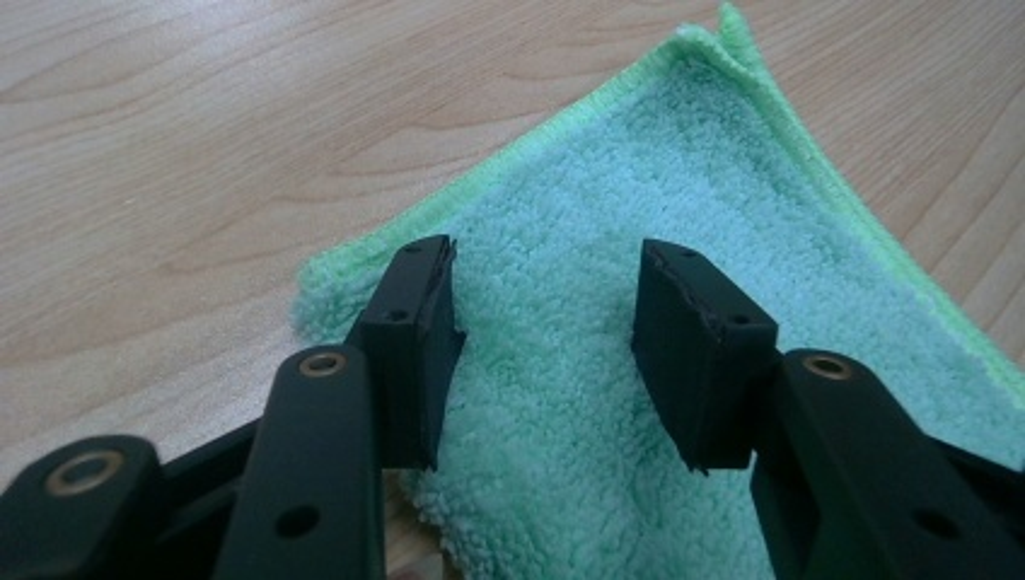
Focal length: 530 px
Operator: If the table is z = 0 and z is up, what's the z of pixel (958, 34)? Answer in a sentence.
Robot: Its height is 0.0 cm.
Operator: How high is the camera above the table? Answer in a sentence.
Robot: It's 10.8 cm up.
